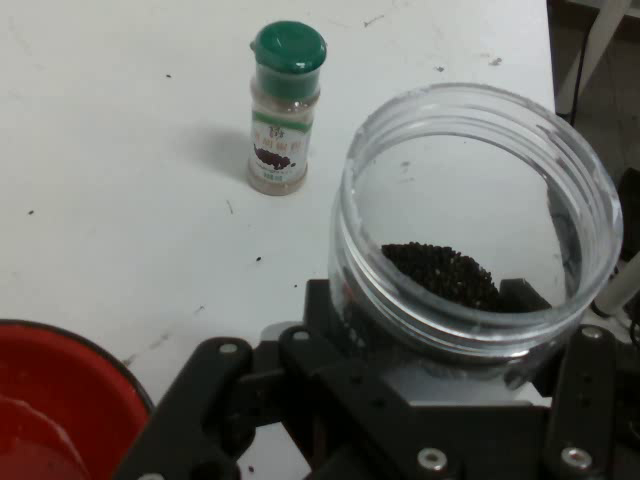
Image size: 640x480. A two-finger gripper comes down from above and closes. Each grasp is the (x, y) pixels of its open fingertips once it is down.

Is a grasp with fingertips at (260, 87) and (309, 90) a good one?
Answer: No

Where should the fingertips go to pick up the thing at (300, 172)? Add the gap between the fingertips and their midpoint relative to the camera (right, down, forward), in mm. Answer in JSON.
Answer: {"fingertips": [[229, 83], [339, 93]], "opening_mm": 60, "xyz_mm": [-19, -82, 328]}

